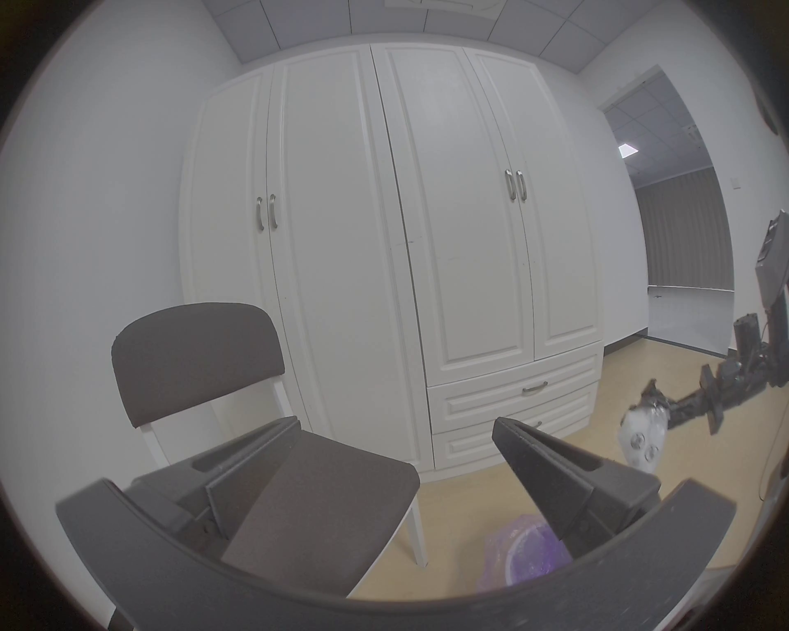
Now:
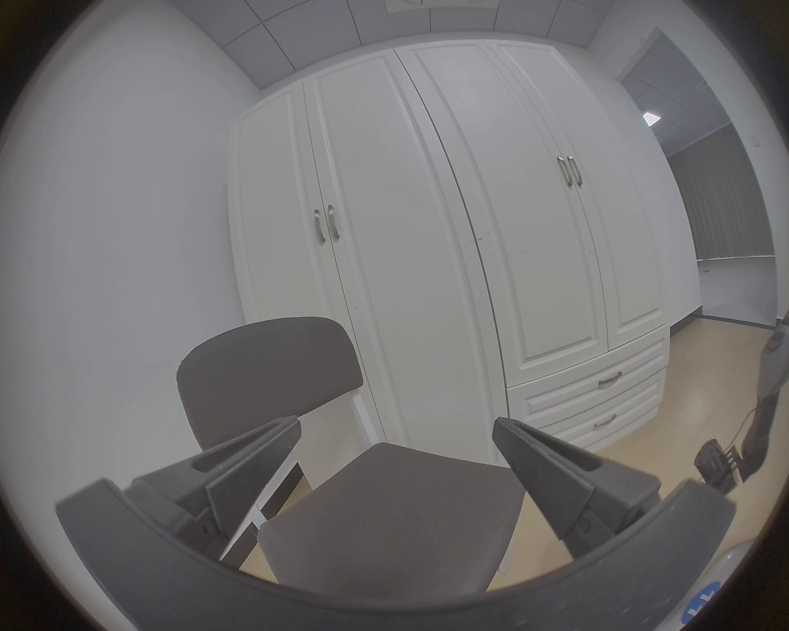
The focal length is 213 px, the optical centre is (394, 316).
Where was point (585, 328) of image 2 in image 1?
[511, 337]
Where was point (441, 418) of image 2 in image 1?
[363, 411]
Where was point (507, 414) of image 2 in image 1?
[427, 412]
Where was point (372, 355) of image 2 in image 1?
[298, 345]
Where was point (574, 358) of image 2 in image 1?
[497, 364]
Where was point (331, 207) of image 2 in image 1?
[273, 196]
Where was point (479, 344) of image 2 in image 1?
[401, 342]
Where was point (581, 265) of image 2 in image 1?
[512, 277]
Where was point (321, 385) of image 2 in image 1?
[240, 370]
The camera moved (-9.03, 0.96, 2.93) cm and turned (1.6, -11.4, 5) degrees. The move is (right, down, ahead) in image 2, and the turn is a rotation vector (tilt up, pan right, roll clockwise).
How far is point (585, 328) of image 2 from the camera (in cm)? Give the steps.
In image 1: (511, 337)
Lens distortion: too large to triangulate
Estimated depth ≈ 52.5 cm
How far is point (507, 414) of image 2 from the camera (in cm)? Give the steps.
In image 1: (427, 412)
Lens distortion: too large to triangulate
Estimated depth ≈ 57.8 cm
